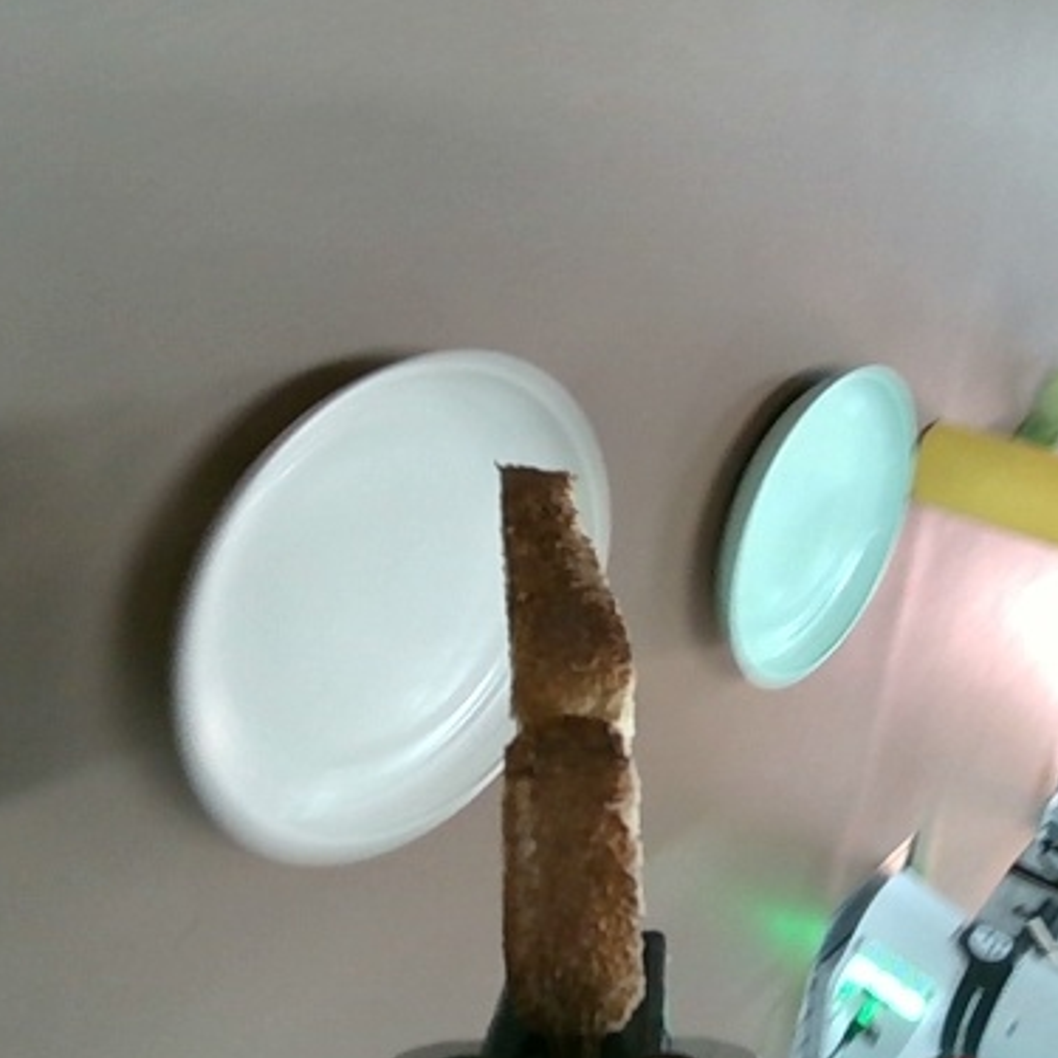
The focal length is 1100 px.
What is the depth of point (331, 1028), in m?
0.498
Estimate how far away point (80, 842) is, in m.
0.363
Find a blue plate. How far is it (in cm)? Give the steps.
Position in the image: (816, 512)
Edge pixels: (750, 681), (876, 367)
Size in the image = sqrt((876 - 750)^2 + (681 - 367)^2) = 338 px
Real size ≈ 20.5 cm
Depth = focal length * real size / size in the image = 1100 * 20.5 / 338 = 66.7 cm
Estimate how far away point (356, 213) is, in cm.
37.0
